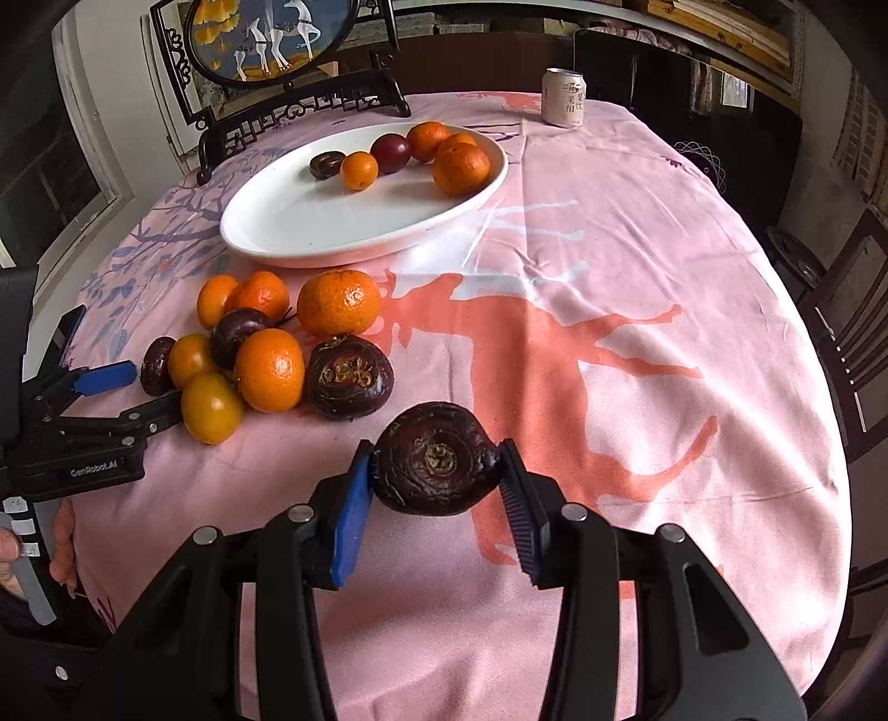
(1) How wide is the dark wrinkled fruit at (x=433, y=456), for grasping purposes?
Solution: Approx. 1.6 in
(2) Need depth of the can from the camera.
Solution: Approx. 14.2 in
